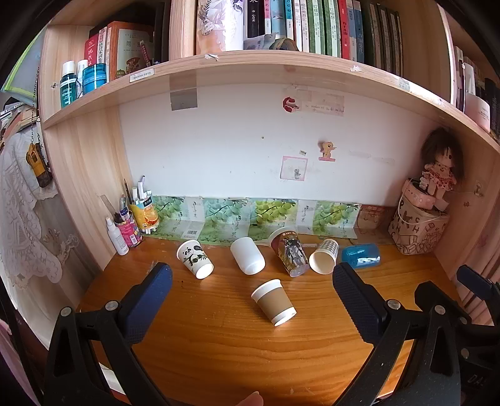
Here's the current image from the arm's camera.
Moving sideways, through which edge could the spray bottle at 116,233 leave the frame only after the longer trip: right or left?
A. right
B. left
A
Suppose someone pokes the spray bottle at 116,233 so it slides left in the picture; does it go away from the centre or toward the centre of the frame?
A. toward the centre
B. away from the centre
B
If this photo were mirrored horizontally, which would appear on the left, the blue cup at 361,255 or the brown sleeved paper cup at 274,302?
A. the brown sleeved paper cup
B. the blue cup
B
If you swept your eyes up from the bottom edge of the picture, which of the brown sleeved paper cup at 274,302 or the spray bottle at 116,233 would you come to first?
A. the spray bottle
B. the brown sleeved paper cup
B
